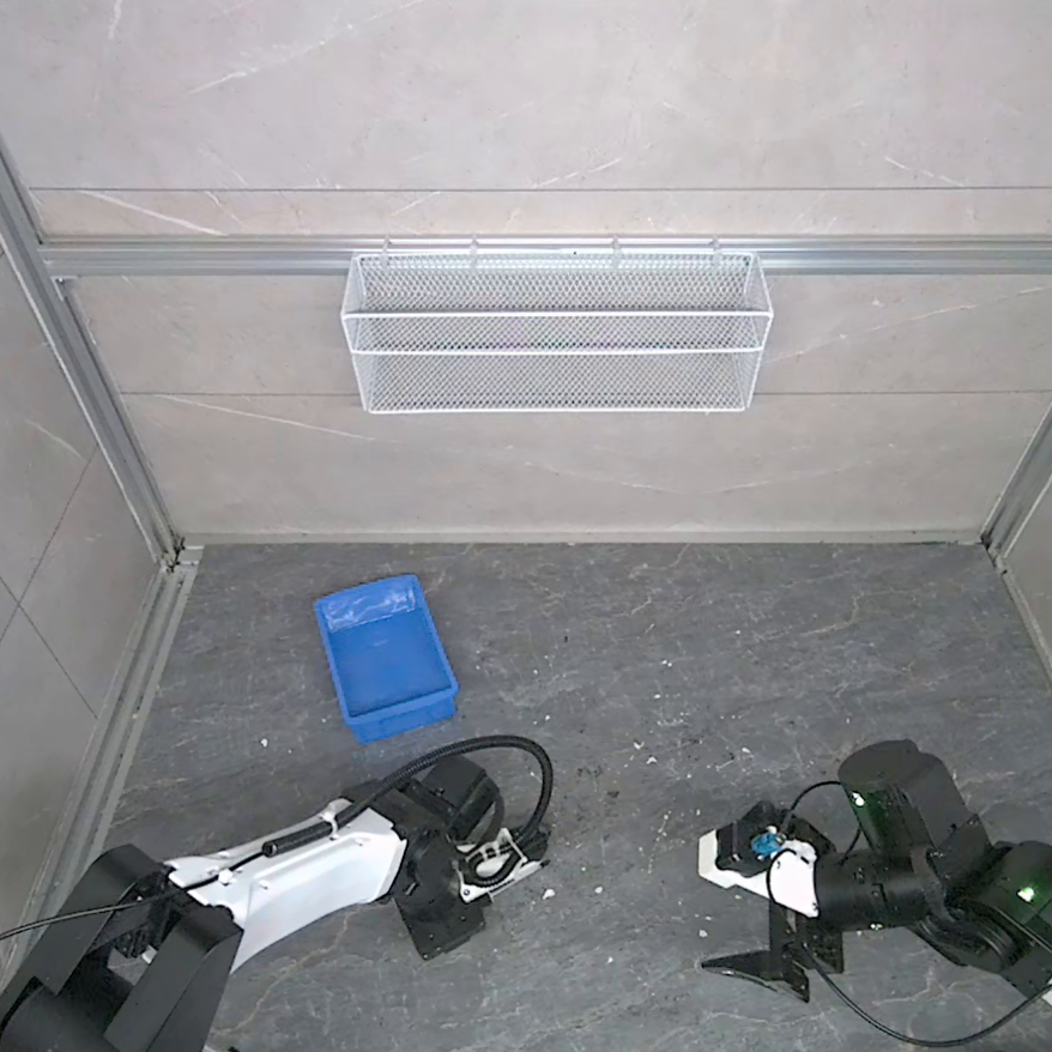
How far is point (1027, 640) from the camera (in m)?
1.190
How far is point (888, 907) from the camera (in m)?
0.610
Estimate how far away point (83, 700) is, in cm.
107.0
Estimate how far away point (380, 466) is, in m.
1.189
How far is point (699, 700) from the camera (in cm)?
106.4
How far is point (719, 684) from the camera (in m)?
1.082
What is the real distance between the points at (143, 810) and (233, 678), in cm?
18.9
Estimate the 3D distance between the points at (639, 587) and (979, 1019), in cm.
61.9
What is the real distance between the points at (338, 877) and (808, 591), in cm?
81.2
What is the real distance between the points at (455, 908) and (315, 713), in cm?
35.7
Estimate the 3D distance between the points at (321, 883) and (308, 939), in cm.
36.4
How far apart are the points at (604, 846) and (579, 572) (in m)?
0.402
